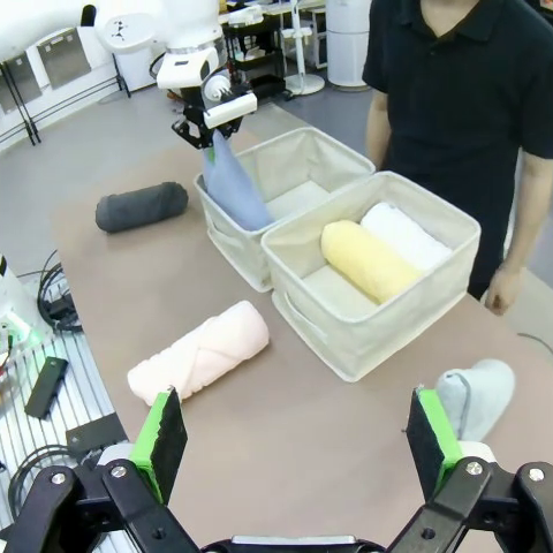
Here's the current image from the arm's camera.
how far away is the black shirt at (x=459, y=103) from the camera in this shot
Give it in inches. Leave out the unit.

24

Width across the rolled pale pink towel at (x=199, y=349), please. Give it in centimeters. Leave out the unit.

8

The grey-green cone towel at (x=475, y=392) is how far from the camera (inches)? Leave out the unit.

15

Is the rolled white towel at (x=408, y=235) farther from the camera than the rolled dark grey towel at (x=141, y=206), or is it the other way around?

rolled dark grey towel

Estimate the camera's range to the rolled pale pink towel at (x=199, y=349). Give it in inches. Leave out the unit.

23

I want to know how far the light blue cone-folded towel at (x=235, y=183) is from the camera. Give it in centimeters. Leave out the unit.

71

